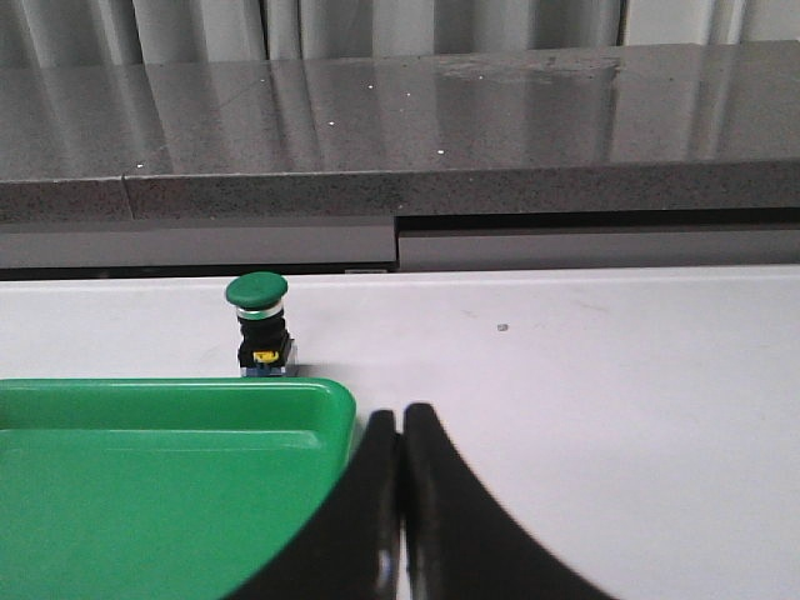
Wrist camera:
Prompt: what's the side-to-side gap from the fingers to the green button
Report lengths in cm. Write numbers in words.
Response: left nine centimetres

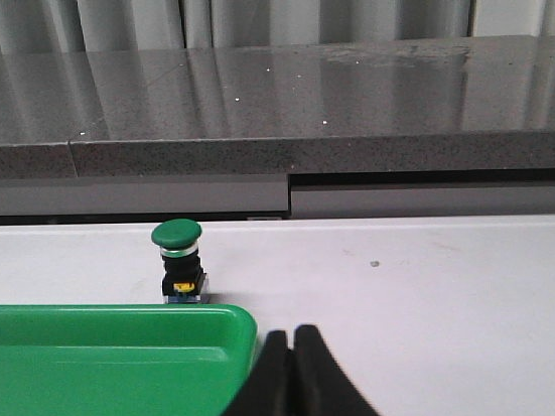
Prompt: what's the side-to-side gap from the fingers to the green button
Report lengths in cm. Write numbers in words.
Response: left nine centimetres

